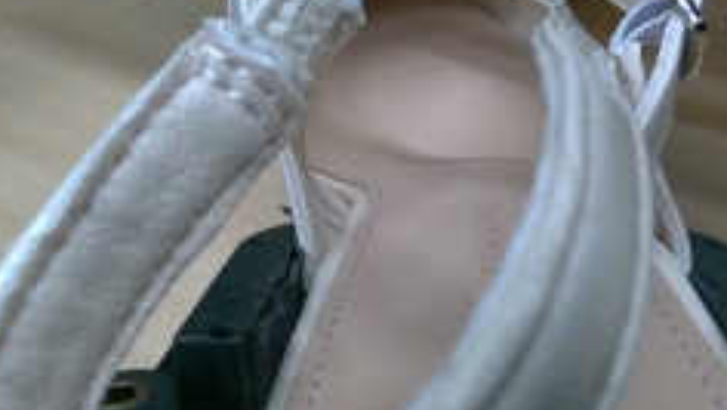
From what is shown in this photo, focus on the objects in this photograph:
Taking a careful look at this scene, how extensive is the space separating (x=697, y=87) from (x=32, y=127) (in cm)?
28.5

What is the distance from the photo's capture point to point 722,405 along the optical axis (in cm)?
6.9

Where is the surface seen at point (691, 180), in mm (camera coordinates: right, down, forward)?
(113, -9, 222)

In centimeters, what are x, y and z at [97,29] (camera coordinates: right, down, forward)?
(-14.4, -9.5, 38.0)

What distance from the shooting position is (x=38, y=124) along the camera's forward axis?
0.32 m

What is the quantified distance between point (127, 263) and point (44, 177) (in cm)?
25.6

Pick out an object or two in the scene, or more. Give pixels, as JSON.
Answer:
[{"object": "sole", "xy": [395, 309]}, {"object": "back strap", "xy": [75, 368]}]

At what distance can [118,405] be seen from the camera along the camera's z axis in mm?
69

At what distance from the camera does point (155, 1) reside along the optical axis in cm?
39.3

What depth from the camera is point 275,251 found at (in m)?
0.10

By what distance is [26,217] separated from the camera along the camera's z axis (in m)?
0.27

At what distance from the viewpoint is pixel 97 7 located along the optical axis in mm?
402

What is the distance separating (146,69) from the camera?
1.111 feet
